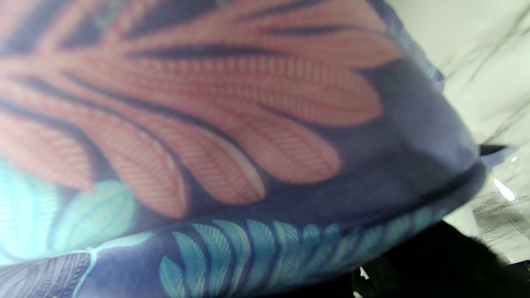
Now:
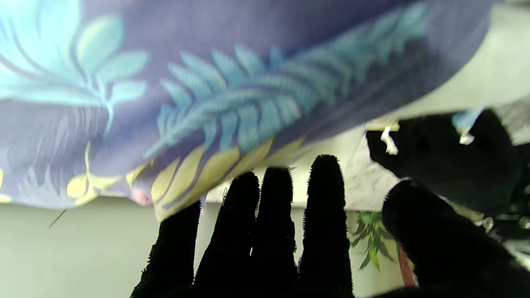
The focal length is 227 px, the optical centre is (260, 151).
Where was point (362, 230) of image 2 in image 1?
out of view
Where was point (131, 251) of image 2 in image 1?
out of view
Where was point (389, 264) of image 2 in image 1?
out of view
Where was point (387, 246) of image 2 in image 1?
out of view
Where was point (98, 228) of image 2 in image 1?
out of view
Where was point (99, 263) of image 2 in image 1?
out of view
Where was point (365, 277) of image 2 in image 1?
out of view
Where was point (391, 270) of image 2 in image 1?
out of view
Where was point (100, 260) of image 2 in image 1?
out of view
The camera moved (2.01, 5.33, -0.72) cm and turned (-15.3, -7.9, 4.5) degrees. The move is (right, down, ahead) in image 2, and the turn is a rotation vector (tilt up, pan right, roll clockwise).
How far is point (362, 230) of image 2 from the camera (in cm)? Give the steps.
In image 1: out of view, so can't triangulate
Depth ≈ 87.5 cm
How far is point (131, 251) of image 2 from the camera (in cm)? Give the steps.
In image 1: out of view, so can't triangulate
Depth ≈ 44.7 cm
